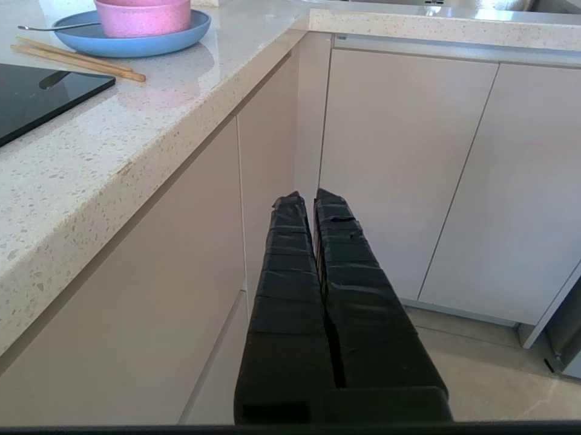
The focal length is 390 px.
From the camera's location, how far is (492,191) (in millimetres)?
866

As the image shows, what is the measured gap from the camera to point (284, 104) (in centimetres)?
74.0

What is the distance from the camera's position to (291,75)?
74.8 cm

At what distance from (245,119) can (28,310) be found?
39.3 centimetres

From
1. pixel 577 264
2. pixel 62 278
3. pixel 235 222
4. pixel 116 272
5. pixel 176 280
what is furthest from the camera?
pixel 577 264

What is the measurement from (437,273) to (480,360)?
0.859 ft

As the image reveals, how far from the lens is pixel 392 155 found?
0.87 meters

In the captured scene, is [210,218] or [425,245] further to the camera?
[425,245]

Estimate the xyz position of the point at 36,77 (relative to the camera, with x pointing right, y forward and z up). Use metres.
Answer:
(-0.242, 0.363, 0.134)

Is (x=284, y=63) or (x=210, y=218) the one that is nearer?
(x=210, y=218)

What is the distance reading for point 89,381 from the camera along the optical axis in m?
0.28

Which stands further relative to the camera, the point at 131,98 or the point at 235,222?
the point at 235,222

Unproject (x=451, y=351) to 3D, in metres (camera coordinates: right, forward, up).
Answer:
(0.426, 1.067, -0.358)

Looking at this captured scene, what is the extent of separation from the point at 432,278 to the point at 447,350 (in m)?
0.20

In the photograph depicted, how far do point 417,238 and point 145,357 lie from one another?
0.77m

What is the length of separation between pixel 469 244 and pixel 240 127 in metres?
0.69

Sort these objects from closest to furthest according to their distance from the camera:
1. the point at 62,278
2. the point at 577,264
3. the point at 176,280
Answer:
1. the point at 62,278
2. the point at 176,280
3. the point at 577,264

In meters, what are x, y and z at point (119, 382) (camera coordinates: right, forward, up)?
(-0.145, 0.324, -0.140)

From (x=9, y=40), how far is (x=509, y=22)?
2.479ft

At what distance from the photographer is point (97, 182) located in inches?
9.38

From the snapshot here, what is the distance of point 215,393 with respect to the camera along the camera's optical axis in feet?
2.02

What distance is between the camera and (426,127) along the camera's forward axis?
81.8 centimetres

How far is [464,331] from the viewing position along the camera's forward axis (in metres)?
1.11
